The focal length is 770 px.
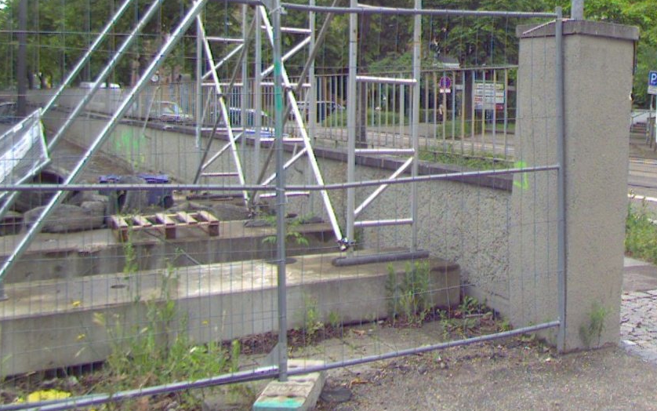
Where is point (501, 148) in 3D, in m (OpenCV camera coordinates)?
(1.21, -0.38, 5.30)

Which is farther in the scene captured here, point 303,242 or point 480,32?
point 480,32

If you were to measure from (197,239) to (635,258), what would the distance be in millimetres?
4436

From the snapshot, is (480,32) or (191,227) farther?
(480,32)

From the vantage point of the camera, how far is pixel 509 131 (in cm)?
488

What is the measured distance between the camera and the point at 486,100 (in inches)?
214

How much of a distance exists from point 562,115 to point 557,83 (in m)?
0.19

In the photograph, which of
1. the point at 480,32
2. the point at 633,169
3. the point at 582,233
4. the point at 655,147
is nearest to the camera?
the point at 582,233

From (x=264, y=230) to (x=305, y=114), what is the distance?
1.17 meters

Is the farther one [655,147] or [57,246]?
[655,147]

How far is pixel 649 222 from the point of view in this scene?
978cm

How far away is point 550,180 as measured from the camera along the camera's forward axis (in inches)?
176

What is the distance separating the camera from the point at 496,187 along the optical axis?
5.18 meters

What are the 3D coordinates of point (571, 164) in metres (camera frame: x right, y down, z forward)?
(1.45, -0.23, 4.46)

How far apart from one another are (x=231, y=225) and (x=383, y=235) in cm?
139

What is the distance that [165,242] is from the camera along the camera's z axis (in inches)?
262

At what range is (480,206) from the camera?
17.6ft

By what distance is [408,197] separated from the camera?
6119 millimetres

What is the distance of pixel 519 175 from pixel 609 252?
3834 mm

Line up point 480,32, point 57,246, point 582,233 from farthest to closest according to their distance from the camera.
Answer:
point 480,32 > point 57,246 > point 582,233

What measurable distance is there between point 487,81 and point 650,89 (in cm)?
3230

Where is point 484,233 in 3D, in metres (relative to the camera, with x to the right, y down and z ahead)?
(1.09, 0.19, 5.32)

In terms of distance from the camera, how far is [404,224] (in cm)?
587
